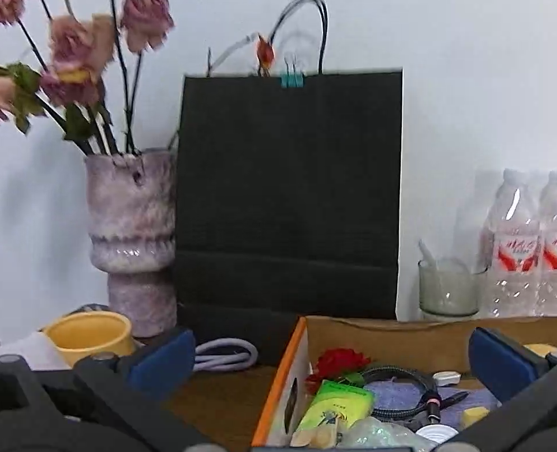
Query: What is the depth value of the yellow cup at (90, 334)?
Result: 16.7 in
Query: Looking at this photo, what's the depth of the green packet at (336, 406)?
Result: 13.4 in
Query: How far from the camera would you say the black paper bag at (290, 196) is?
Result: 18.2 in
Query: Please report the distance between the lens and the surface at (444, 249).
Result: 21.1 in
Query: How far away does the red flower at (339, 361) sit from the point where this was shot?
Result: 15.9 in
